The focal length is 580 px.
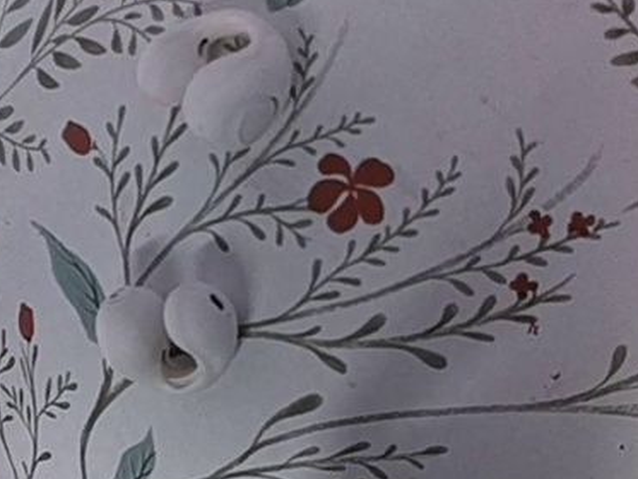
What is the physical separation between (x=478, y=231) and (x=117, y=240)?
72mm

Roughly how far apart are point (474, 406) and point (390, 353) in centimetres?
1.7

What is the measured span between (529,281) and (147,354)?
6.8cm

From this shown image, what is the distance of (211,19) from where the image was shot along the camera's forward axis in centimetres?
9.5

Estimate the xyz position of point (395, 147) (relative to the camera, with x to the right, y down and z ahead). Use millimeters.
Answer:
(12, -15, 92)

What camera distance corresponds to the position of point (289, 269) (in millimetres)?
102

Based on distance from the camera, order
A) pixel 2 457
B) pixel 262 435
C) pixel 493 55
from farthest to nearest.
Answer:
pixel 2 457, pixel 262 435, pixel 493 55

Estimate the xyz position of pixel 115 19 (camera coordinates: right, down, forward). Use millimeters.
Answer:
(-42, -45, 110)

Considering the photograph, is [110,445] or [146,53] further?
[110,445]

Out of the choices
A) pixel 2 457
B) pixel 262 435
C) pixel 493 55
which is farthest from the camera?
pixel 2 457

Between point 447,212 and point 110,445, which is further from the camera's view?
point 110,445

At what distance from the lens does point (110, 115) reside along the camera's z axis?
0.371 feet

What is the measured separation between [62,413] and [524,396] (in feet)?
0.355

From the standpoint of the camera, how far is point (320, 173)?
9.7 centimetres

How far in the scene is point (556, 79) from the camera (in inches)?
3.18

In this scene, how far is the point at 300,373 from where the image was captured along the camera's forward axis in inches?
4.09

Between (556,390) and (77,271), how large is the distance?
10.0 centimetres

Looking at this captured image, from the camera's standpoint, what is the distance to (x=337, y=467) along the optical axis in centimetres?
10.4

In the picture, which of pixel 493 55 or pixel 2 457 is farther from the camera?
pixel 2 457

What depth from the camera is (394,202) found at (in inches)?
3.67

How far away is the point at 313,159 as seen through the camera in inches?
3.84

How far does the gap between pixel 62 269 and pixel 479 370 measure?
0.092 meters

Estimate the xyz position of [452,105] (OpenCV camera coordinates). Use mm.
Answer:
(21, -21, 87)
